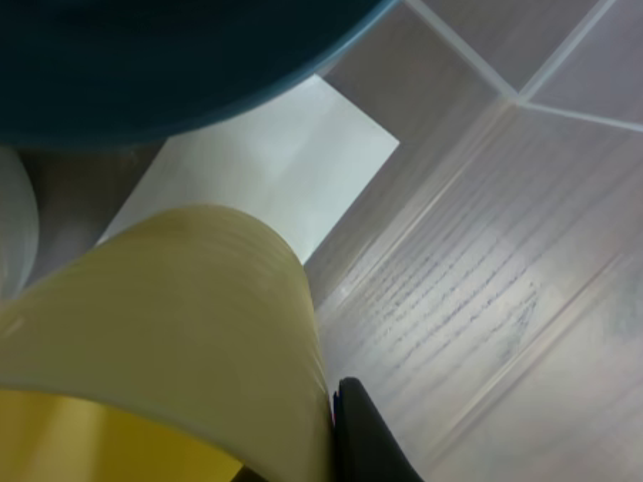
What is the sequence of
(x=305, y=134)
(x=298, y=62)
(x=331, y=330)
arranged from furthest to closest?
(x=331, y=330), (x=305, y=134), (x=298, y=62)

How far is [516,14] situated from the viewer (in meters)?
0.175

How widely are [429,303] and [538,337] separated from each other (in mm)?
55

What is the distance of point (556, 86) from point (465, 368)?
0.418 feet

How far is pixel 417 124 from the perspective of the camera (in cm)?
18.3

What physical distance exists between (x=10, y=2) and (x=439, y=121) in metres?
0.146

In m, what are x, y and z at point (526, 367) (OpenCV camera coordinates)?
(0.096, 0.059, 0.217)

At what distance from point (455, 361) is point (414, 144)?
0.101 m

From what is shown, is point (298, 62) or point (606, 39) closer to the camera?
point (298, 62)

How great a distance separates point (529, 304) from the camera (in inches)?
8.20

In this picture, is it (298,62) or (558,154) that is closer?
(298,62)

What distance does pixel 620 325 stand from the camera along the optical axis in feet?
0.704

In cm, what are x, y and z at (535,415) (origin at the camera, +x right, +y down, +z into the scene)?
(10.4, 8.5, 22.5)

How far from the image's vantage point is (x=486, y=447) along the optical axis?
0.746ft

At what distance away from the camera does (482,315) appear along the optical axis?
0.208m

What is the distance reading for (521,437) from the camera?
22.7cm

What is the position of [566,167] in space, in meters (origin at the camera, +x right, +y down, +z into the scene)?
(0.102, -0.031, 0.192)

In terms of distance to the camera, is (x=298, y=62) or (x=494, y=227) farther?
(x=494, y=227)

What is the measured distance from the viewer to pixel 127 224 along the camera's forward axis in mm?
182

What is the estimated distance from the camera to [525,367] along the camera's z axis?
0.711ft

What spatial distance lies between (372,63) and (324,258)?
0.079m

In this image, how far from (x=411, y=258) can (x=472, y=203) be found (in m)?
0.034

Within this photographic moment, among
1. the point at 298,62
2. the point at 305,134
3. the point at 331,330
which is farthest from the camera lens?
the point at 331,330
